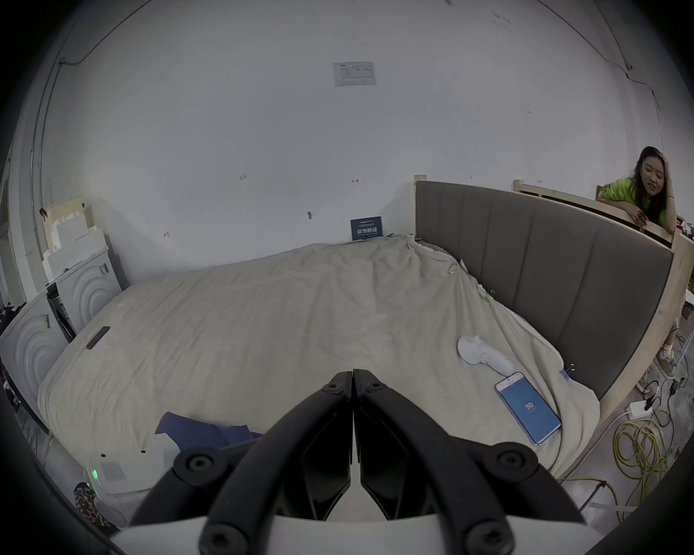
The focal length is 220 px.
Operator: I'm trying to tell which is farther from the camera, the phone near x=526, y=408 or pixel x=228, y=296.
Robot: pixel x=228, y=296
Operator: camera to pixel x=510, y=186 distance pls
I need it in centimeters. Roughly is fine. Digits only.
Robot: 119
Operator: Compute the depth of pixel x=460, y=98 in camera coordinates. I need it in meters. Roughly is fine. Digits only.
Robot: 0.94
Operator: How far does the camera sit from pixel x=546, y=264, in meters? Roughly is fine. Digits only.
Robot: 0.34
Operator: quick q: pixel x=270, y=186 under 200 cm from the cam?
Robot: yes
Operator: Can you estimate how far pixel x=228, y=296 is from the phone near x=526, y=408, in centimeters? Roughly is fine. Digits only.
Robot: 95
